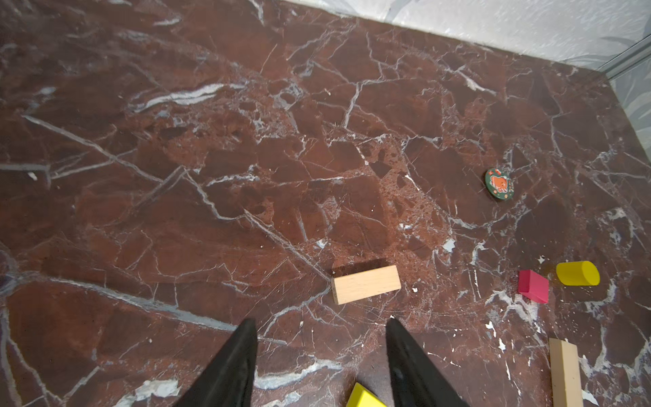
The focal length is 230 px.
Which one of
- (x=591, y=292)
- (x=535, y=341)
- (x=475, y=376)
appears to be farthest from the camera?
(x=591, y=292)

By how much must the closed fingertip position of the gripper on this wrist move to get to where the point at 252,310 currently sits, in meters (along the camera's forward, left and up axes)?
(0.131, 0.070, -0.048)

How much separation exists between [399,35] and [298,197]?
342 mm

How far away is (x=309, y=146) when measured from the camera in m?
0.294

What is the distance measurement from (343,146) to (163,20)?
28.0 centimetres

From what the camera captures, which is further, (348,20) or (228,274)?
(348,20)

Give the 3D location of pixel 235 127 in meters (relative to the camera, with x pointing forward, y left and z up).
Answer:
(0.277, 0.107, 0.085)

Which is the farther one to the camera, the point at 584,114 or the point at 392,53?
the point at 584,114

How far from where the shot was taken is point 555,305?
12.46 inches

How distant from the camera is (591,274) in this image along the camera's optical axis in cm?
30.7

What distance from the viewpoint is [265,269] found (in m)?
0.239

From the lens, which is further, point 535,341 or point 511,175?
point 511,175

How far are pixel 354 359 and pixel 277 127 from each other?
26.3cm

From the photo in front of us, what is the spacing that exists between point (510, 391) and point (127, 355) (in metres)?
0.399

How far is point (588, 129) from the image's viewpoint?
0.464 metres

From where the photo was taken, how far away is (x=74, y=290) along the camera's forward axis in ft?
0.645

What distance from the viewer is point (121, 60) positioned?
0.875 ft

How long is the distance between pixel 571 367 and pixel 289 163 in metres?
0.415

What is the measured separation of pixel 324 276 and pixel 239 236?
0.329ft

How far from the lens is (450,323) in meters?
0.271

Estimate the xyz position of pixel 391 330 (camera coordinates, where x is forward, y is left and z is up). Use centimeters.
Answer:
(8.8, -2.6, -4.6)

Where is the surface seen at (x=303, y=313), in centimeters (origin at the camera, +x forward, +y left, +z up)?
(23.6, 2.1, -10.6)

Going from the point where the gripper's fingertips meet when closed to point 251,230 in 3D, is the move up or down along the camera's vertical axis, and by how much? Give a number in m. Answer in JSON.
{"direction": "up", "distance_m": 0.023}

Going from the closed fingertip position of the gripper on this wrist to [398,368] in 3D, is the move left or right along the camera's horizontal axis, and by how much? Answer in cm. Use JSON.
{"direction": "right", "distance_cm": 2.7}

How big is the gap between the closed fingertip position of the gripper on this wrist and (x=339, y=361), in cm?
17.0

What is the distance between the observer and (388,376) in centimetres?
23.8

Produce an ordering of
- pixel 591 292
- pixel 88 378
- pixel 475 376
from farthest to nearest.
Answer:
1. pixel 591 292
2. pixel 475 376
3. pixel 88 378
